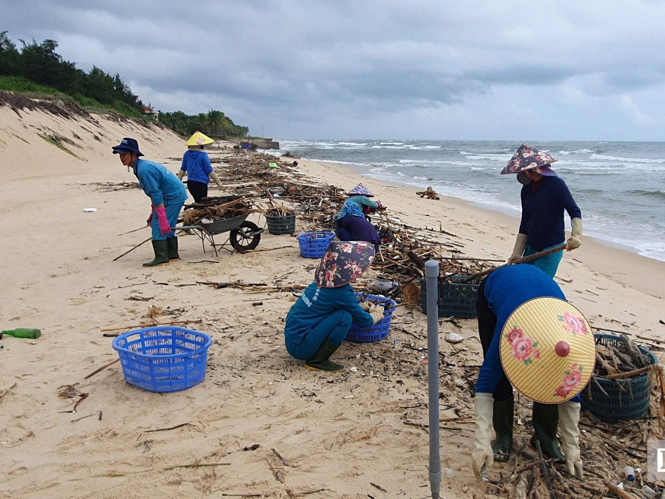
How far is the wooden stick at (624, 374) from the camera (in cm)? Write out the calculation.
Endpoints: (601, 377), (655, 365)
Actual span ≈ 37.4 cm
Span in pixels = √((655 − 601)² + (377 − 365)²) = 55 px
Focal length ≈ 490 px
Depth = focal length × actual span ÷ span in pixels = 490 × 37.4 ÷ 55 = 333.2 cm
